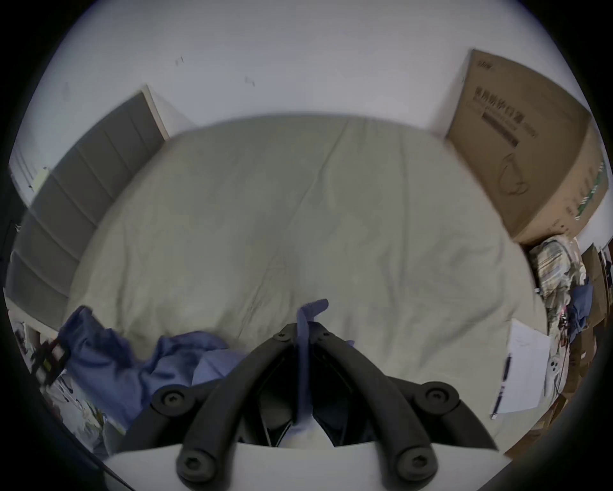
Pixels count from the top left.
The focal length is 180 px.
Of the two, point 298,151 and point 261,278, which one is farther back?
point 298,151
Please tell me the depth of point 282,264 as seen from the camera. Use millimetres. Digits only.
282
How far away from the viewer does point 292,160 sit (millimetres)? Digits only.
425
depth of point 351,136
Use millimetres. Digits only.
493
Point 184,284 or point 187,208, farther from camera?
point 187,208
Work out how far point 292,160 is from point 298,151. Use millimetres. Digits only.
46
